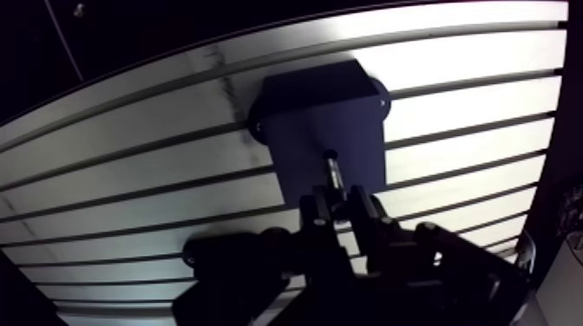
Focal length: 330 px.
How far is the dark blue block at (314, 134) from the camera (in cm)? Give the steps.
Real size ≈ 7.6 cm
Endpoints: (265, 144), (383, 122)
Size in pixels = √((383 - 265)² + (144 - 122)²) = 120 px
Depth = focal length × real size / size in pixels = 330 × 7.6 / 120 = 20.9 cm
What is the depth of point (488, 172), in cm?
31.1
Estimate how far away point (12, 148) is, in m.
0.29
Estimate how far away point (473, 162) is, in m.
0.30
